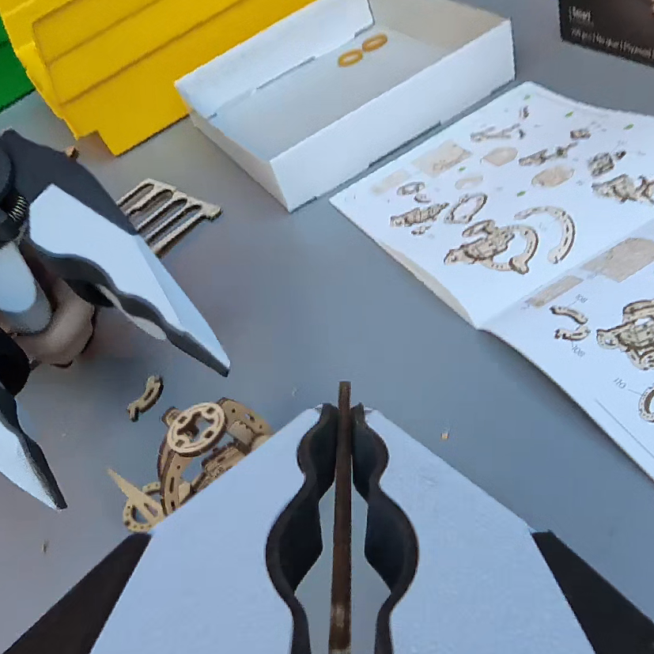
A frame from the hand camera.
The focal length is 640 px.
distance to the sub-assembly seen at 204,446 minus distance to the thin wooden stick seen at 339,528 ... 9.4 cm
point-to-point distance the thin wooden stick seen at 339,528–the sub-assembly seen at 204,446 ... 10.4 cm
pixel 505,293 z distance from camera ... 29.1 cm
spatial distance pixel 221,25 to the cut-out wooden sheet seen at 167,208 ... 17.2 cm
the cut-out wooden sheet seen at 167,208 camera distance ... 46.2 cm
